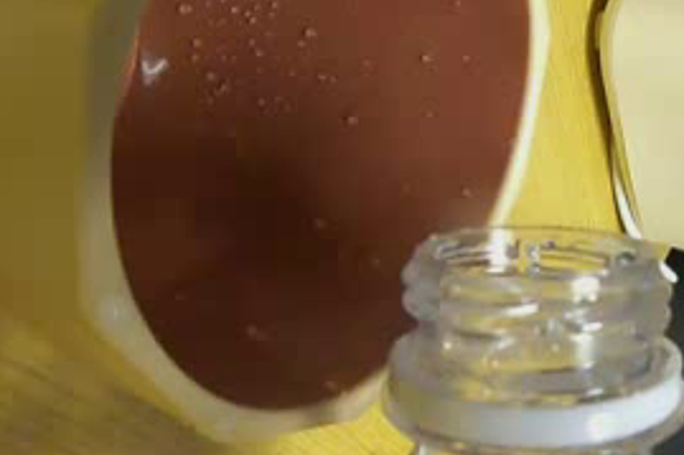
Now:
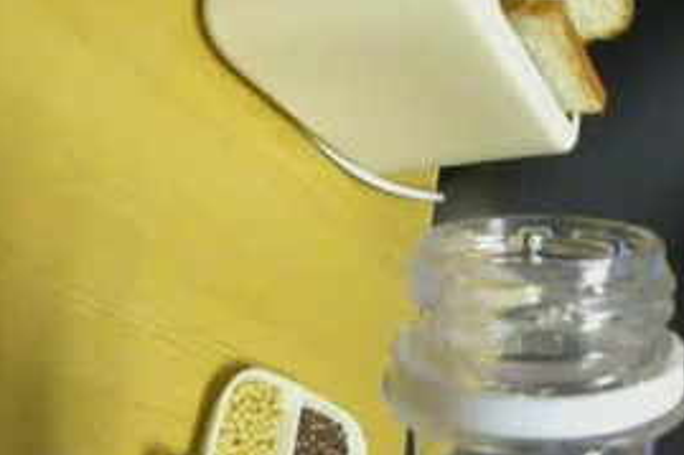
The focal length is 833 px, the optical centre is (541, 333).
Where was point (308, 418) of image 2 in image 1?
out of view
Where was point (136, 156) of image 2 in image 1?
hidden
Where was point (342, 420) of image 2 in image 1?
out of view
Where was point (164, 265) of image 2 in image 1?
hidden
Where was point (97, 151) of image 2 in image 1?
hidden
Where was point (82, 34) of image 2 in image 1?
out of view
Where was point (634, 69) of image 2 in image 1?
out of view
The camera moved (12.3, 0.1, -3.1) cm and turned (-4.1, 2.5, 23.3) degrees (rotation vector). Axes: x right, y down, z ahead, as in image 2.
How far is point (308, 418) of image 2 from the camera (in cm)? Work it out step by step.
In image 1: out of view, so can't triangulate
Depth by eye ≈ 45.3 cm
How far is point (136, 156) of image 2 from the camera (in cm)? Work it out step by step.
In image 1: hidden, so can't triangulate
Depth by eye ≈ 37.0 cm
